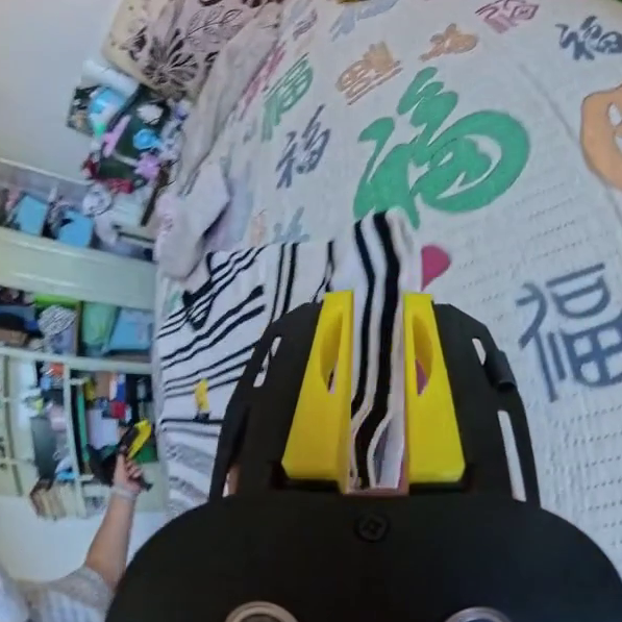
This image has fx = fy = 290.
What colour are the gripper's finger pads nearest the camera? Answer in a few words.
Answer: Bright yellow.
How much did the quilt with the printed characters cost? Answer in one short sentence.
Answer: The photo doesn't show what the quilt cost.
Give the depth of the spot at 378,295 relative to the camera.
Answer: About 8.1 inches from the camera.
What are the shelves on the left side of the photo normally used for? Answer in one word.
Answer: Storage
